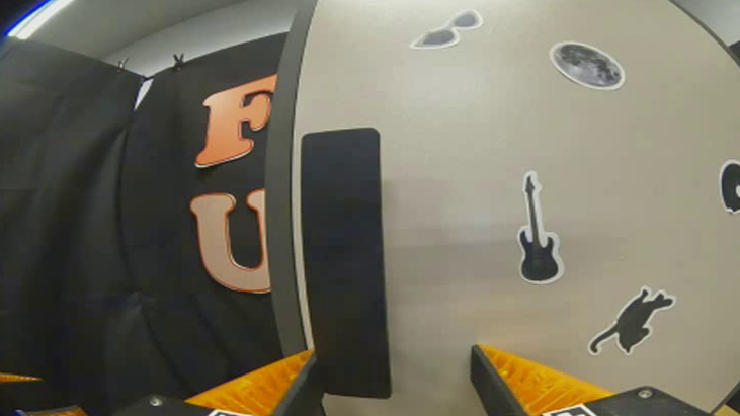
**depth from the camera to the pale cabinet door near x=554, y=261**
Its depth is about 13.3 cm.

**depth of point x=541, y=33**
Its depth is about 14.7 cm.

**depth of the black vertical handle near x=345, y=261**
Its depth is about 12.6 cm.

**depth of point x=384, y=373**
Its depth is about 11.9 cm.

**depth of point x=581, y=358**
Its depth is about 12.2 cm.

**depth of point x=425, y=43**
Its depth is about 16.2 cm.

